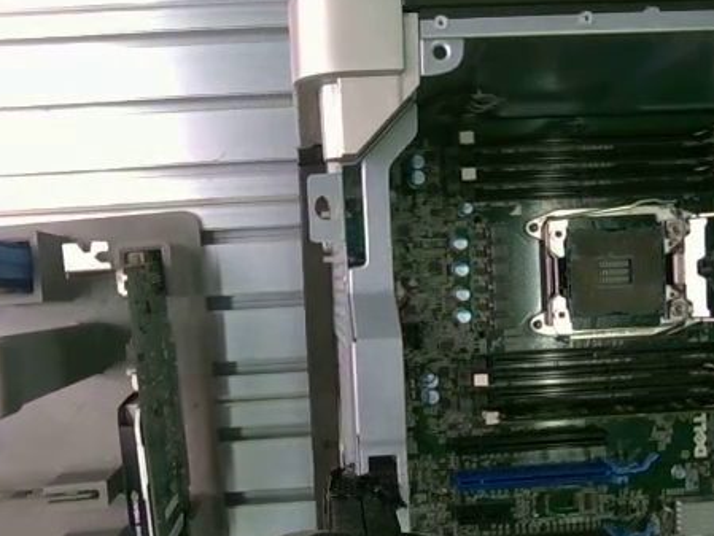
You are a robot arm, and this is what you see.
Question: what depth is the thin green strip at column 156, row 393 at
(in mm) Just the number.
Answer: 307

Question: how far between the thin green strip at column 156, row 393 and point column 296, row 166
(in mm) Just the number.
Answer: 157

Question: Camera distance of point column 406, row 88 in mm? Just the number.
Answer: 216

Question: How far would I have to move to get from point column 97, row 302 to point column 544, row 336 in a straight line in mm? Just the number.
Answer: 262

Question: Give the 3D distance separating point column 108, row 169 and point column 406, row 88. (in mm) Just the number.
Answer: 226

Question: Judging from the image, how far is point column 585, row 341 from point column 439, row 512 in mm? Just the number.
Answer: 132

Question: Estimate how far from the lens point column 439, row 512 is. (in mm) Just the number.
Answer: 360

